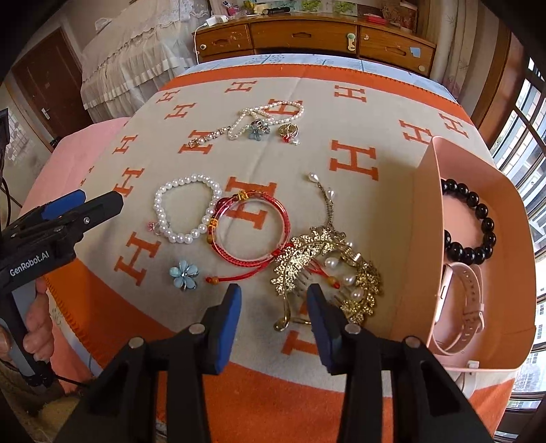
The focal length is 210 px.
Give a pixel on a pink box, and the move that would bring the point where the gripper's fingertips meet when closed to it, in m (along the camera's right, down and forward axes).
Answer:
[423,239], offset (0.099, -0.034, -0.016)

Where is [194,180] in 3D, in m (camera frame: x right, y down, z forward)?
(-0.078, -0.053, 0.188)

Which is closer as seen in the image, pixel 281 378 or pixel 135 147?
pixel 281 378

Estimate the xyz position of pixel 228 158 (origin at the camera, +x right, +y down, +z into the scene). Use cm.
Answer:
(-4.6, -7.7, 19.8)

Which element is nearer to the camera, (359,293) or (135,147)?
(359,293)

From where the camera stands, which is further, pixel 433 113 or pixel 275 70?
pixel 275 70

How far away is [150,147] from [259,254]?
0.230 m

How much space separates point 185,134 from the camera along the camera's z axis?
0.765ft

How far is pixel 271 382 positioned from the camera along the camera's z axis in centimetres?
11.0

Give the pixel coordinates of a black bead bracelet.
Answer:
(480, 215)

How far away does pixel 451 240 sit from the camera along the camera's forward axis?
128 mm

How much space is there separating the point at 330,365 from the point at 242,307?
0.265 feet

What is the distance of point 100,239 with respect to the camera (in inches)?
7.12

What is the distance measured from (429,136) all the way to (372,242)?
0.600ft

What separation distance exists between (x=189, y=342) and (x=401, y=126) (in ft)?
0.938

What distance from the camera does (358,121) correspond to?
20.3cm

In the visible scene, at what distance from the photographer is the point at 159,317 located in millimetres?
137

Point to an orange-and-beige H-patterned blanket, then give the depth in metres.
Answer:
[358, 130], 0.197 metres

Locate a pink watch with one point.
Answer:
(471, 300)

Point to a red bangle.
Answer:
(253, 232)

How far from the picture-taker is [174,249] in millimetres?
161

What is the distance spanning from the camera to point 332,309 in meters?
0.090

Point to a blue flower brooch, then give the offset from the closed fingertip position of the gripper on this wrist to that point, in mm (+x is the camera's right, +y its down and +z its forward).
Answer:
(184, 274), offset (-65, -7, 10)
